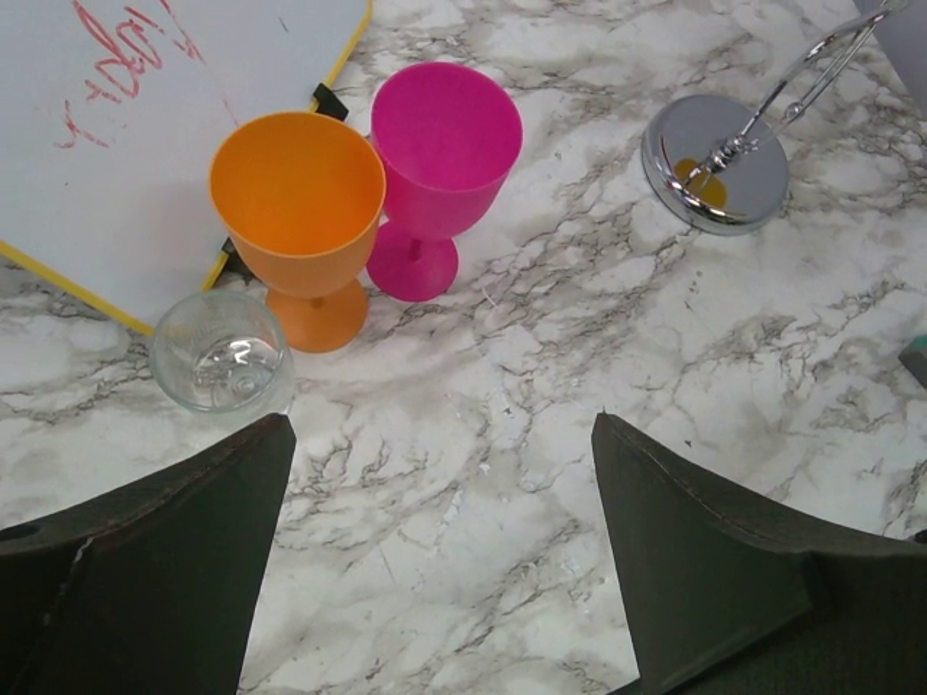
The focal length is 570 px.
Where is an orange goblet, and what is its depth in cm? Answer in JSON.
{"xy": [297, 180], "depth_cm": 32.3}
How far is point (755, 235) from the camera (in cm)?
53.9
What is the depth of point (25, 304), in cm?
39.1
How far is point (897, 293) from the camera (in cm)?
55.4
